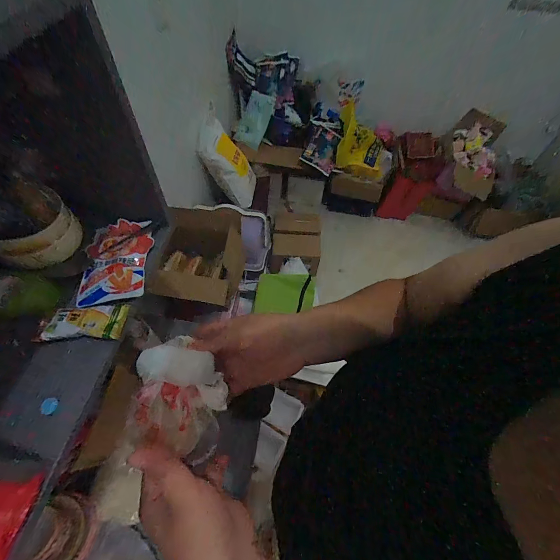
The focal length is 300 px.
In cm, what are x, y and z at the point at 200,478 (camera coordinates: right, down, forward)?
(-6.1, 15.3, 22.9)

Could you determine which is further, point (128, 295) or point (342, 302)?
point (128, 295)

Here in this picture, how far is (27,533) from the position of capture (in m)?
0.55

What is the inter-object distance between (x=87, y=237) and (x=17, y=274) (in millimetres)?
109

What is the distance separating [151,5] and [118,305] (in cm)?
35.9

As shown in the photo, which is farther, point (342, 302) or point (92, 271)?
point (92, 271)

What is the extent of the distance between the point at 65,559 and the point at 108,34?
891 millimetres

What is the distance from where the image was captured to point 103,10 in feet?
1.12

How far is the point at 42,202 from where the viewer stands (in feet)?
1.37

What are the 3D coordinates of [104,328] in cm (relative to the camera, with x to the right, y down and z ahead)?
(-23.9, 6.7, 40.5)

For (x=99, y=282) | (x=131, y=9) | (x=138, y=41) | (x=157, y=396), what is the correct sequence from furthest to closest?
(x=99, y=282)
(x=138, y=41)
(x=131, y=9)
(x=157, y=396)

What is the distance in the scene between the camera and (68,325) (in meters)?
0.40

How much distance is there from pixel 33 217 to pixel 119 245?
0.11 metres

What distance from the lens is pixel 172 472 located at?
21.5 centimetres

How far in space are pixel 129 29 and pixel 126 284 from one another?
322 mm

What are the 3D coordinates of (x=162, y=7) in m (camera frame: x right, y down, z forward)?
(-0.120, -0.276, 0.302)

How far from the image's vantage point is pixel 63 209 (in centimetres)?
42.5

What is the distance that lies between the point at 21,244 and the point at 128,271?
13.8 centimetres

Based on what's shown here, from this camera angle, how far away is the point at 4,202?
1.294 ft

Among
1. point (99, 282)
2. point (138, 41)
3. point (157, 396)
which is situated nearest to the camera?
point (157, 396)

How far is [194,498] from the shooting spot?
219mm

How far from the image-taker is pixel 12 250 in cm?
41.1

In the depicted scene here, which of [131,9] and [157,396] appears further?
[131,9]
